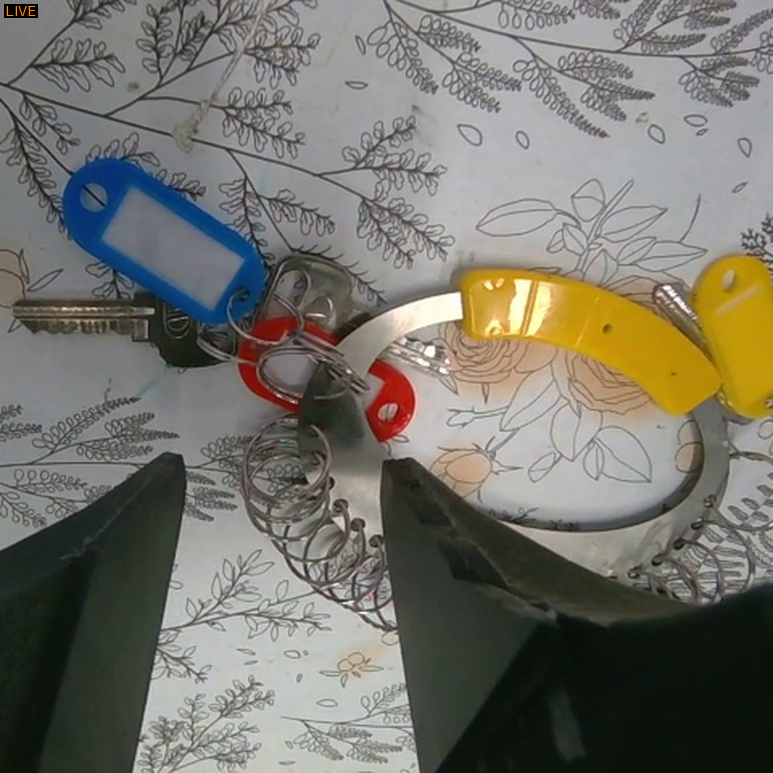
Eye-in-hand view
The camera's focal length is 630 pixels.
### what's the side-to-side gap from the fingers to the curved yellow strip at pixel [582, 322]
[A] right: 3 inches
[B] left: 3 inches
A

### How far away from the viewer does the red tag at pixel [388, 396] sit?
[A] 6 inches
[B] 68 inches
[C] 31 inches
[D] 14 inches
A

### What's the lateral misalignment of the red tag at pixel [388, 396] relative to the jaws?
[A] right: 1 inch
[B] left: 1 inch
A

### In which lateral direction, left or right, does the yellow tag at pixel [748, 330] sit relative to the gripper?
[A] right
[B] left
A

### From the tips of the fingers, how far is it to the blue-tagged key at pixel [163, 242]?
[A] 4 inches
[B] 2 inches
B

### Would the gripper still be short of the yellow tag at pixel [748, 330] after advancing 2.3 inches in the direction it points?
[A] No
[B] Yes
A

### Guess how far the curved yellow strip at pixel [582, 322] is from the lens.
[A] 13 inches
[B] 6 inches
B

